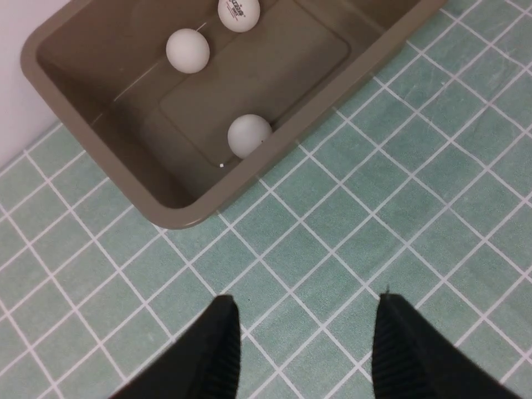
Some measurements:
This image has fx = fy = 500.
1. How far should the jaws open to grab the ball at (188, 46), in cm?
3.9 cm
2. How far does the camera sit from the ball at (188, 46), in cm?
45.2 cm
